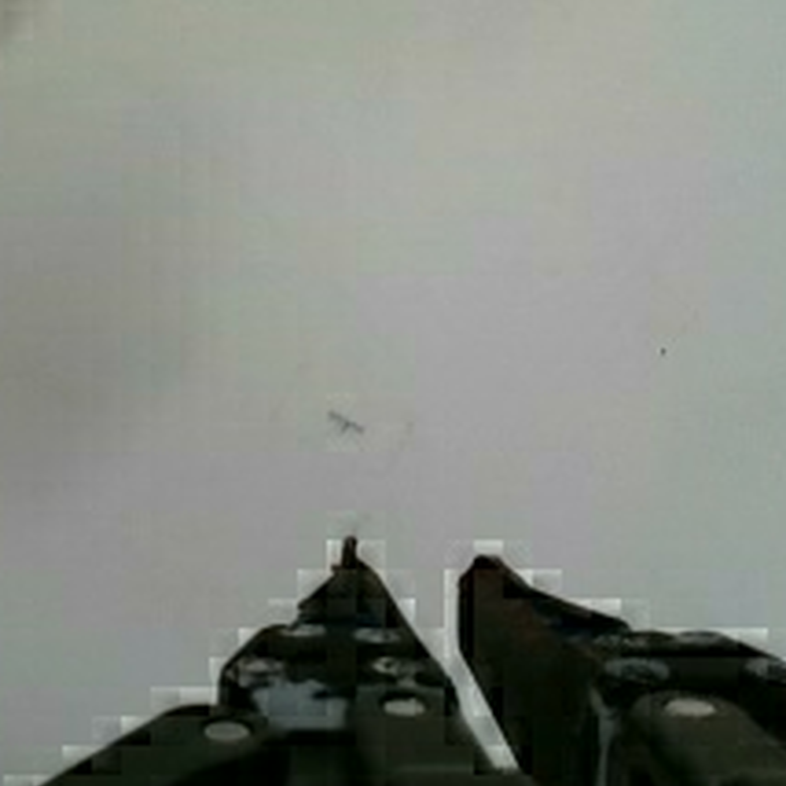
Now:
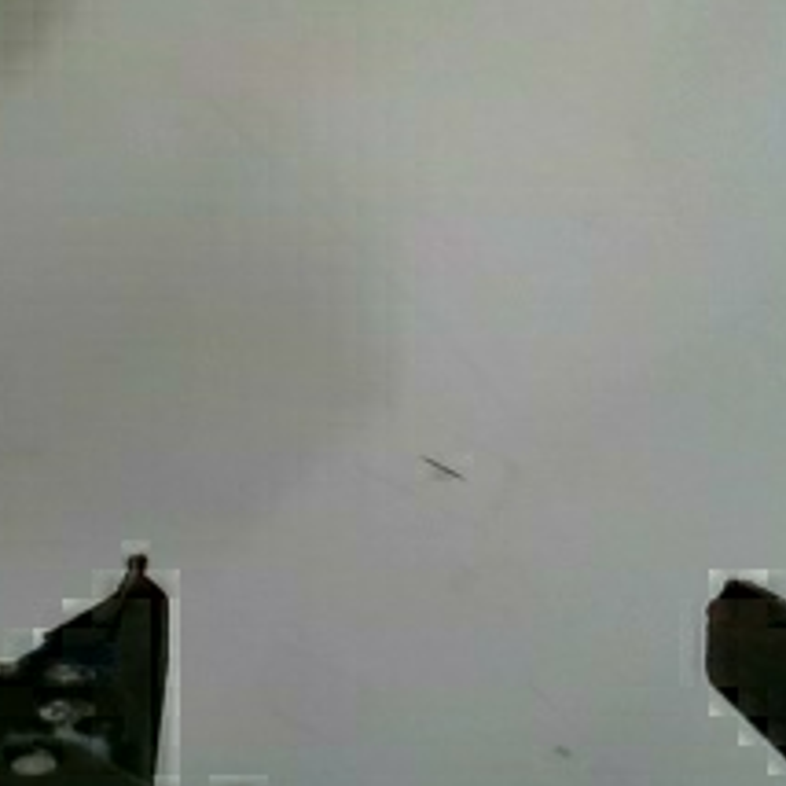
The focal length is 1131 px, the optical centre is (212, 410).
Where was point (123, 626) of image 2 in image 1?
on the gripper
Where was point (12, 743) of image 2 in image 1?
on the gripper
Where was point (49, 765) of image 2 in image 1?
on the gripper
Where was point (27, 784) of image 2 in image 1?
on the gripper
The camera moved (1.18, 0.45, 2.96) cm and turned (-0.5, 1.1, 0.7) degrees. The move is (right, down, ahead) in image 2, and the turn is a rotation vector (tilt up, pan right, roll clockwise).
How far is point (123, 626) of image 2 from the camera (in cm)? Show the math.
In image 1: it moves with the camera, so can't triangulate
Estimated depth ≈ 13.7 cm
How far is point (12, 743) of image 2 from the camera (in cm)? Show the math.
In image 1: it moves with the camera, so can't triangulate
Estimated depth ≈ 10.7 cm
